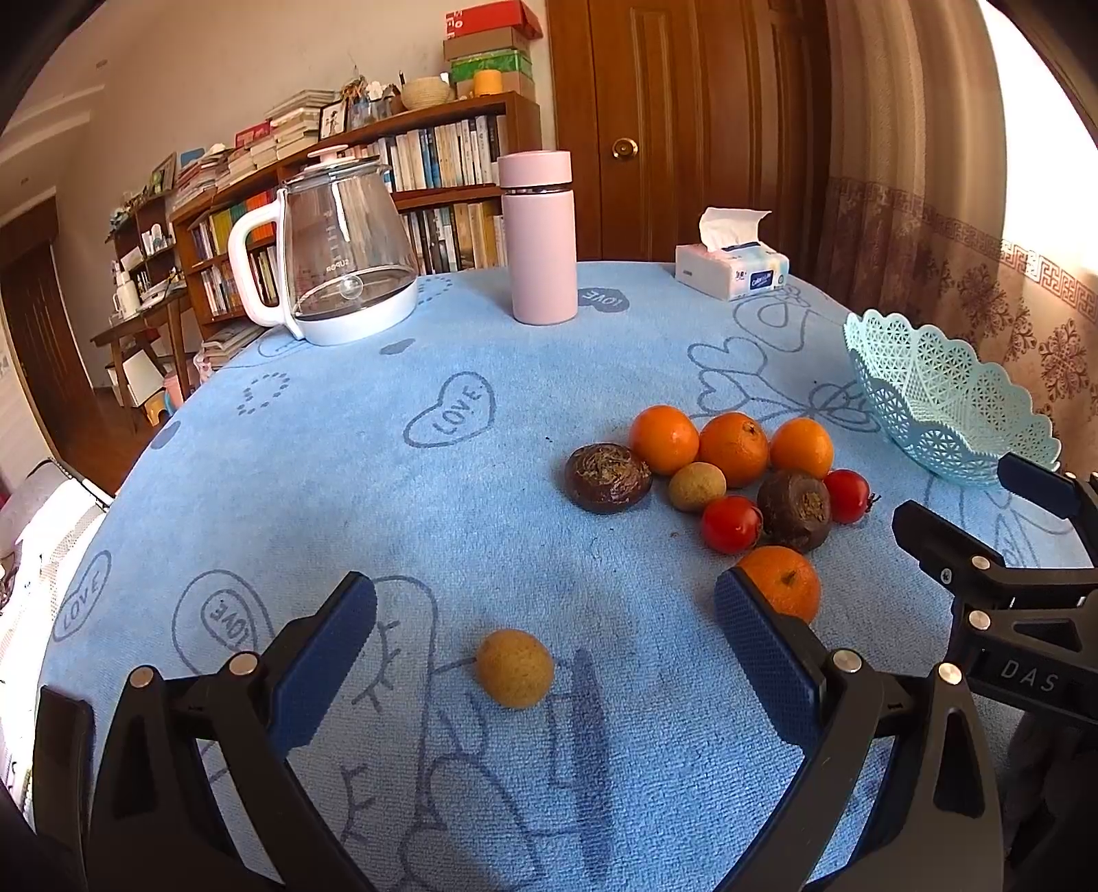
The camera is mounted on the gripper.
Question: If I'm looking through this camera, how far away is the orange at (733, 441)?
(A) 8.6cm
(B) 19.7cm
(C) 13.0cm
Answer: (B) 19.7cm

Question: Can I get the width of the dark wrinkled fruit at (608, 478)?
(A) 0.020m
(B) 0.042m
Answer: (B) 0.042m

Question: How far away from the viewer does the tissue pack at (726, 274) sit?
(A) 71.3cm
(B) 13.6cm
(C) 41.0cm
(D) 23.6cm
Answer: (C) 41.0cm

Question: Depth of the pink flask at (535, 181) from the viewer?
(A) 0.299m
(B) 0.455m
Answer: (A) 0.299m

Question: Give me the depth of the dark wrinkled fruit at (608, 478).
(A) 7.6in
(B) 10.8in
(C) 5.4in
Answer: (A) 7.6in

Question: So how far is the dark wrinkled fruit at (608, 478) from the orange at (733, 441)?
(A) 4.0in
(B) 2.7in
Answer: (B) 2.7in

